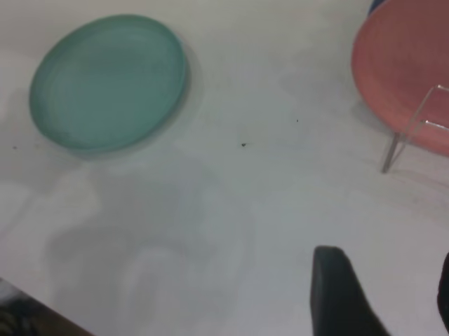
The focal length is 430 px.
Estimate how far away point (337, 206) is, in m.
0.420
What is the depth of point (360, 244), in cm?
40.0
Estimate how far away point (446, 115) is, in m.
0.403
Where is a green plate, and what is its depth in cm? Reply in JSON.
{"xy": [109, 80], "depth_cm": 54.6}
